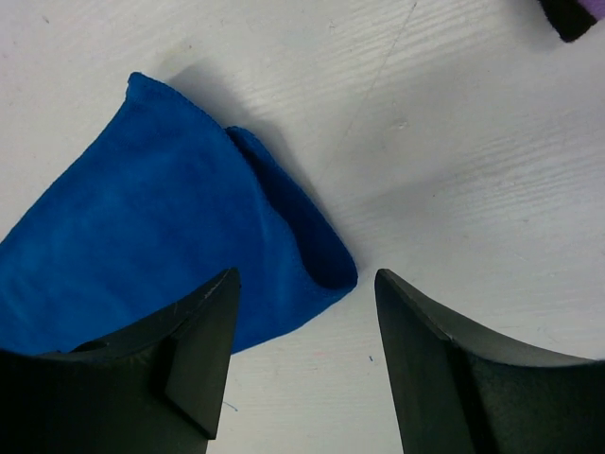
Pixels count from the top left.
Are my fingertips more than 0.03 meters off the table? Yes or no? Yes
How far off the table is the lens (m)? 0.189 meters
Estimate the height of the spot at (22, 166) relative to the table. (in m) 0.000 meters
